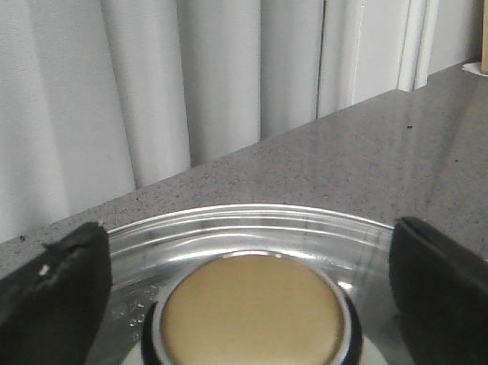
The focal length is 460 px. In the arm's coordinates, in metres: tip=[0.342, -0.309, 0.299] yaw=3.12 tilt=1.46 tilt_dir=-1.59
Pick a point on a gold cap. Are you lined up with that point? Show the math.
Gold cap: at (251, 319)
Where the gripper would land if it went straight down: (246, 273)
Offset right in the picture ≈ 0.000 m
Offset up in the picture ≈ -0.024 m
Picture right, in the arm's axes = (cos(yaw), sin(yaw)) = (cos(3.12), sin(3.12)) = (-1.000, 0.022)
Picture up, in the arm's axes = (-sin(yaw), cos(yaw)) = (-0.022, -1.000)
Move = offset right · picture right + offset up · picture up = 0.000 · (-1.000, 0.022) + (-0.024) · (-0.022, -1.000) = (0.001, 0.024) m
Target = tip + move = (0.342, -0.309) + (0.001, 0.024) = (0.343, -0.285) m
Length of the move = √(0.001² + 0.024²) = 0.024 m
Lined up (within 0.02 m)? 0.024 ≥ 0.02, so no
